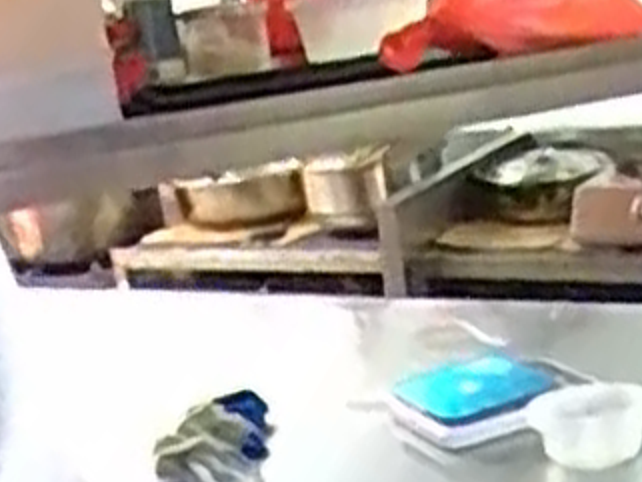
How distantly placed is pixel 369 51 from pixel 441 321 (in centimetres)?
107.1

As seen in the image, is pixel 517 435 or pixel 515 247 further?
pixel 515 247

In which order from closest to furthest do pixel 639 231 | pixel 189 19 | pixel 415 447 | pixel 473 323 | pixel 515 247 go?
1. pixel 189 19
2. pixel 415 447
3. pixel 473 323
4. pixel 639 231
5. pixel 515 247

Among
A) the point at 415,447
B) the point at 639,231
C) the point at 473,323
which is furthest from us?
the point at 639,231

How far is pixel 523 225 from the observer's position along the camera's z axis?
2.91 metres

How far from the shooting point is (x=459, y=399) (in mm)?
1435

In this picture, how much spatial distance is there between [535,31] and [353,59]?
17.3cm

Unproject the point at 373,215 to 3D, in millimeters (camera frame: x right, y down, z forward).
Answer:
(111, -56, 2982)

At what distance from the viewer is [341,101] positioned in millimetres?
1262

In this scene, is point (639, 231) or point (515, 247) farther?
point (515, 247)

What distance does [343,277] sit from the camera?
2.99 m

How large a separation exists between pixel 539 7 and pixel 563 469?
1.472ft

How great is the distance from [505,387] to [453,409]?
0.06 metres

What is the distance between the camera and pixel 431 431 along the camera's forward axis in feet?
4.68

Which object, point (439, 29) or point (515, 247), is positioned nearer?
point (439, 29)

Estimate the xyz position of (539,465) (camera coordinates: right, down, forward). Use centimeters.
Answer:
(21.1, 21.7, 133.8)

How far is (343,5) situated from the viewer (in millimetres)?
1291

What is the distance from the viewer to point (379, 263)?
2928mm

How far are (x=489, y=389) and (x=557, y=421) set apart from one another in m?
0.12

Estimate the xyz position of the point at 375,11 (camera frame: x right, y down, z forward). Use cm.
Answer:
(4.8, -20.7, 125.4)

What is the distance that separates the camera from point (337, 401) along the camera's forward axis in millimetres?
1548

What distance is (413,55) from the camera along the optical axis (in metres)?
1.20

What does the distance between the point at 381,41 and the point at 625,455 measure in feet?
1.47
